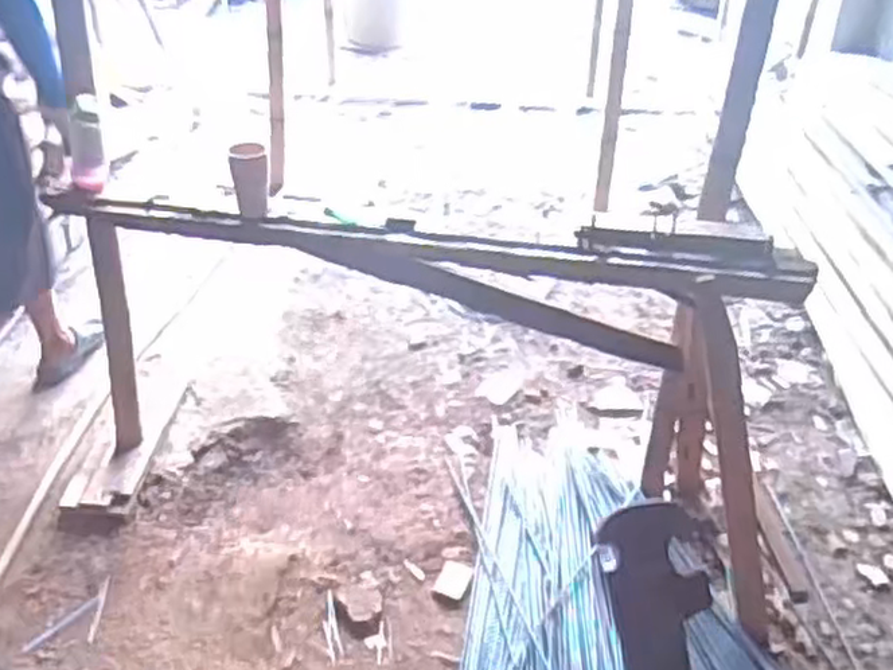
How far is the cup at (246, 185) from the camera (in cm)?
177.0
